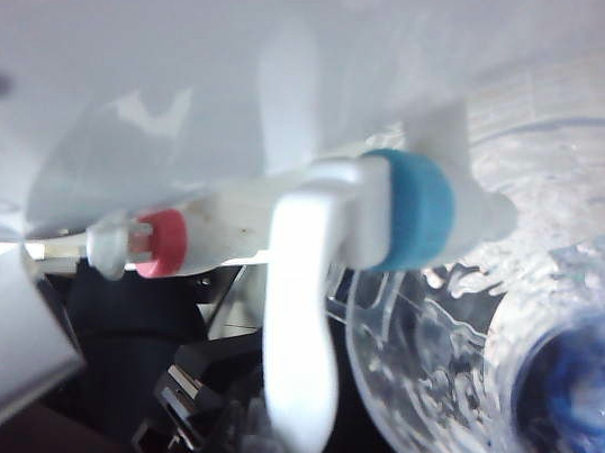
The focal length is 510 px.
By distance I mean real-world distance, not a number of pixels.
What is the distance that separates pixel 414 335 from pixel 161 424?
8.6 cm

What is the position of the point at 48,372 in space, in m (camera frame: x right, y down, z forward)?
(-0.045, 0.026, 0.092)

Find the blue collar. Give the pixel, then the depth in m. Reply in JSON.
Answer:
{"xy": [411, 210], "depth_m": 0.095}

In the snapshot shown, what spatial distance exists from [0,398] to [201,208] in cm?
11.5

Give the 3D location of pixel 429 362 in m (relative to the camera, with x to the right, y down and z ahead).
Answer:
(0.038, 0.041, 0.156)

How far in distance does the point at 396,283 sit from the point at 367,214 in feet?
0.238

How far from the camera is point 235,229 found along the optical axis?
0.205 m

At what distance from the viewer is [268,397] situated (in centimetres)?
8.9

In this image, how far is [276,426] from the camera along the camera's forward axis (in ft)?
0.283

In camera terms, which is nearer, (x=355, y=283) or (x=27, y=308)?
(x=27, y=308)

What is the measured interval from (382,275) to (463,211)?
5.0 centimetres

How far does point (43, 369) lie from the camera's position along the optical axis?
0.299 ft

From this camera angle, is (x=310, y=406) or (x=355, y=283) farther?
(x=355, y=283)

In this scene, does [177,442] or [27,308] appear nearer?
[27,308]

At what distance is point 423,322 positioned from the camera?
0.157m

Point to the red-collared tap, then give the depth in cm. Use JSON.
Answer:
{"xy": [162, 243], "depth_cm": 17.8}

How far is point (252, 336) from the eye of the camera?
0.557 feet

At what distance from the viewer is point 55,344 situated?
0.304 feet

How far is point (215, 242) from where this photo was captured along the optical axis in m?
0.197

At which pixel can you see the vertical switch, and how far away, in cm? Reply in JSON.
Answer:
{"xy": [301, 335], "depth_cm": 8.4}
